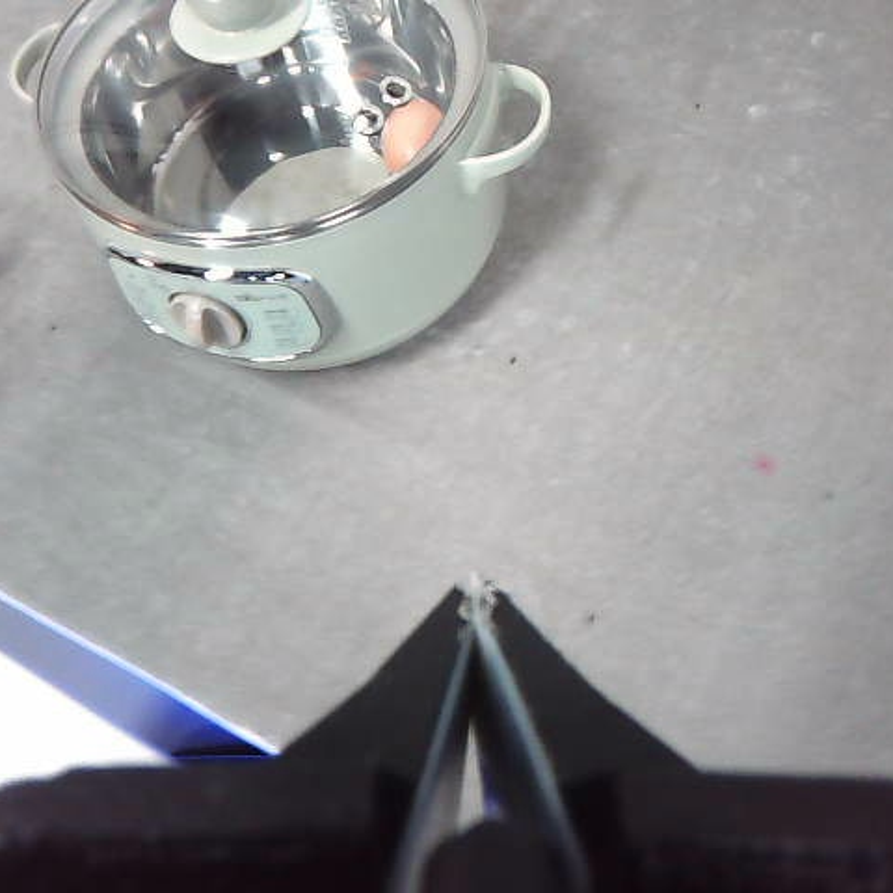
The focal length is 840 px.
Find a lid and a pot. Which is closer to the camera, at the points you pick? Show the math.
Lid: pixel (274, 110), depth ~ 53.3 cm
Pot: pixel (296, 261), depth ~ 40.4 cm
Compare the depths: 40.4 < 53.3
Closer: pot
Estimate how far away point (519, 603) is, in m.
0.448
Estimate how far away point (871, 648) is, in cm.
42.4
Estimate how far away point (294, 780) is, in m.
0.057
